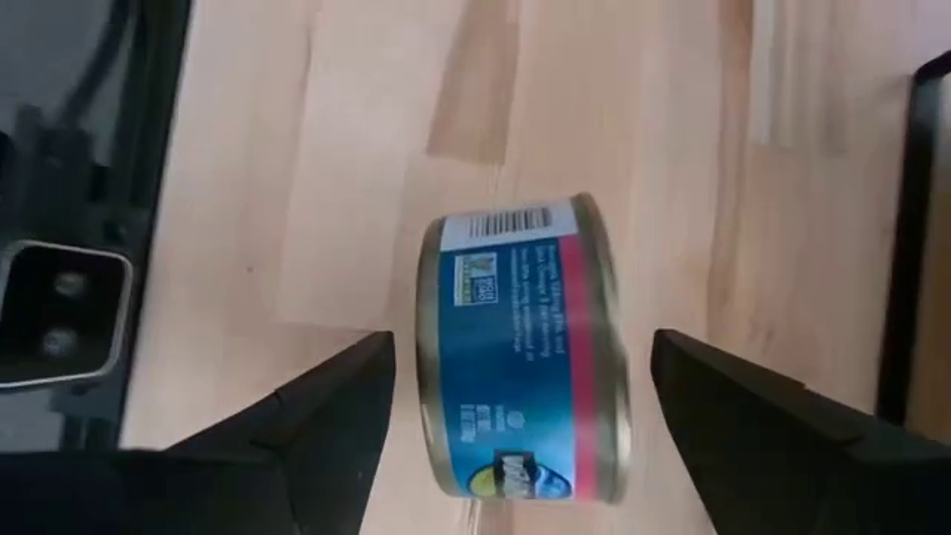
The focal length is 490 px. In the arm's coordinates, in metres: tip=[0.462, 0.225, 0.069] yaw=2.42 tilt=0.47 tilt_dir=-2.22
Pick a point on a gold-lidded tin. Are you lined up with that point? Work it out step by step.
Gold-lidded tin: at (520, 351)
Going straight down, the gripper lands at: (529, 352)
Offset right in the picture ≈ -0.002 m
Offset up in the picture ≈ 0.001 m
Picture right, in the arm's axes = (cos(yaw), sin(yaw)) = (cos(2.42), sin(2.42)) = (-0.751, 0.661)
Picture up, in the arm's axes = (-sin(yaw), cos(yaw)) = (-0.661, -0.751)
Move = offset right * picture right + offset up * picture up = -0.002 * (-0.751, 0.661) + 0.001 * (-0.661, -0.751) = (0.001, -0.002) m
Goal = tip + move = (0.462, 0.225) + (0.001, -0.002) = (0.463, 0.223) m
Distance to move = sqrt(0.001^2 + (-0.002)^2) = 0.002 m
Lined up (within 0.02 m)? 0.002 < 0.02, so yes
